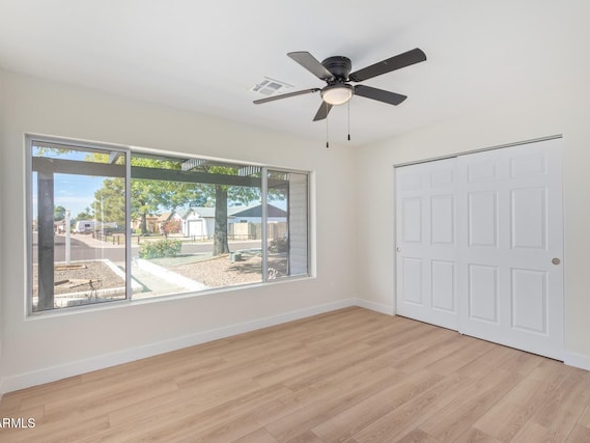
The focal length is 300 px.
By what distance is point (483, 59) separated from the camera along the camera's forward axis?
96.9 inches

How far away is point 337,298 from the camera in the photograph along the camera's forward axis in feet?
16.3

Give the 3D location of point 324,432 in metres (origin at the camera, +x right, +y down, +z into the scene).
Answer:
(0.20, 1.43, 2.04)

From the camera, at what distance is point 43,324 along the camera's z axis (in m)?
2.68

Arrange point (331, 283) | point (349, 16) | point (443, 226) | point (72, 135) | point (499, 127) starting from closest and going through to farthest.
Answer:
point (349, 16) → point (72, 135) → point (499, 127) → point (443, 226) → point (331, 283)

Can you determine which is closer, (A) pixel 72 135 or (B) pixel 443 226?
(A) pixel 72 135

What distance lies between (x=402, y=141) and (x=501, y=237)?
1854mm

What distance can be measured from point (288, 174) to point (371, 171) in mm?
1415

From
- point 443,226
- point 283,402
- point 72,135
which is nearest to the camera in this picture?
point 283,402

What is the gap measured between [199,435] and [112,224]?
219 cm

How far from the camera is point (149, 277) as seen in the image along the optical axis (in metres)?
3.39

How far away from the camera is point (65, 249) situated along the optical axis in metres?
2.88

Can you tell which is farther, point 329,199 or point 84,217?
point 329,199

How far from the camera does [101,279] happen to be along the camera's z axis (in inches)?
121

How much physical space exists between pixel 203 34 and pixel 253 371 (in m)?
2.89

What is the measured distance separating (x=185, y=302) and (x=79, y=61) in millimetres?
2523

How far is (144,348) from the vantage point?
3.18m

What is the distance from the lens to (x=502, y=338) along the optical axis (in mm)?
3479

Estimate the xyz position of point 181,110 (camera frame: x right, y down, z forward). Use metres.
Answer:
(-1.31, -1.29, 3.46)

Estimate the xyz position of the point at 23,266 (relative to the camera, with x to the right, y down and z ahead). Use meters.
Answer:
(-2.38, 0.39, 2.62)

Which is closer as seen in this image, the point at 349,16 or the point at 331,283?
the point at 349,16

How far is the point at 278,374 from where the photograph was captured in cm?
283

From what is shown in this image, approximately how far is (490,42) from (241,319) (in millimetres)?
3768
